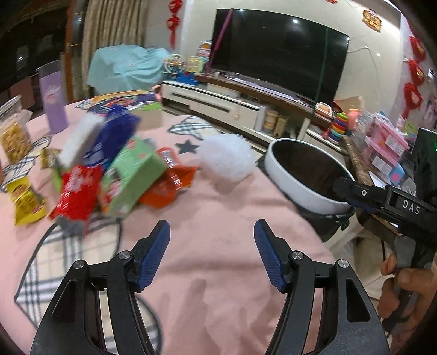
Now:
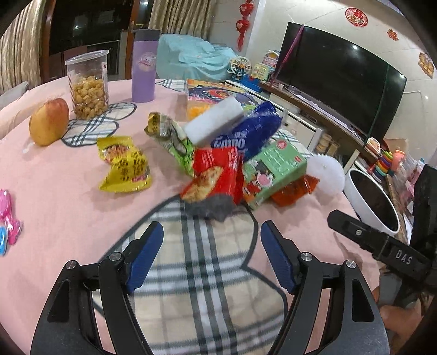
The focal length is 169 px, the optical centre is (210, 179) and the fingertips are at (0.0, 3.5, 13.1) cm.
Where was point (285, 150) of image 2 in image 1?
[135, 149]
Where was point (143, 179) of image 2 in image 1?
[40, 209]
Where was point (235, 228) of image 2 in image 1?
[99, 241]
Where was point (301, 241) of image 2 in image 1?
[175, 248]
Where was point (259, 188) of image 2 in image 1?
[112, 197]
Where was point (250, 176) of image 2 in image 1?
[108, 186]
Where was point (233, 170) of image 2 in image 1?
[72, 188]
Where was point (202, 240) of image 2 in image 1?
[73, 255]
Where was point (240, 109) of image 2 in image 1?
[93, 122]
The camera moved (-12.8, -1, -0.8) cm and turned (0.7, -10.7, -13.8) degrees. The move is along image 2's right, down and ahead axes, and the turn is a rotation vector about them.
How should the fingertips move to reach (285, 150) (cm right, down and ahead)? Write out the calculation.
Same point in image 1: (135, 149)
Lens distortion: too large to triangulate
Depth ≈ 18.4 cm
Right of the camera ≈ 8.9 cm
Down from the camera ≈ -3.5 cm
Offset = (right, down, depth) − fingertips = (8.9, -3.5, 18.4) − (0.0, 3.5, 13.1) = (8.9, -7.0, 5.3) cm
Would the fingertips close on that exact spot? no
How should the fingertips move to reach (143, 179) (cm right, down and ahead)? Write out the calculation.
Same point in image 1: (40, 209)
Lens distortion: too large to triangulate
Depth ≈ 18.2 cm
Right of the camera ≈ -7.6 cm
Down from the camera ≈ -0.1 cm
Offset = (right, down, depth) − fingertips = (-7.6, -0.1, 18.2) − (0.0, 3.5, 13.1) = (-7.6, -3.6, 5.1) cm
Would the fingertips close on that exact spot? no
